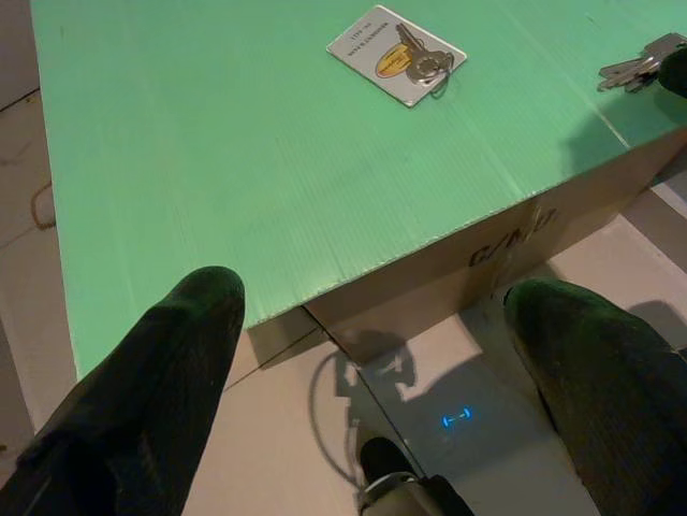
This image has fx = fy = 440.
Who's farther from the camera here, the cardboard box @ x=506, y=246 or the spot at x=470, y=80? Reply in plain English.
The farther one is the cardboard box @ x=506, y=246.
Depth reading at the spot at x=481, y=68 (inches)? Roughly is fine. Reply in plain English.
10 inches from the camera.
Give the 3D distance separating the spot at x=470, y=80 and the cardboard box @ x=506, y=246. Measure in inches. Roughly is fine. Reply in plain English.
It's about 11 inches.
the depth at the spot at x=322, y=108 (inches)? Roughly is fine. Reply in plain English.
10 inches or so.
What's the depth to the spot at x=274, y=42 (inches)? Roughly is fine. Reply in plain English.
The spot at x=274, y=42 sits about 12 inches away.
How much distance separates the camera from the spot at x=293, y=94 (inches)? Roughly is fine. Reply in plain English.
The depth is 11 inches.
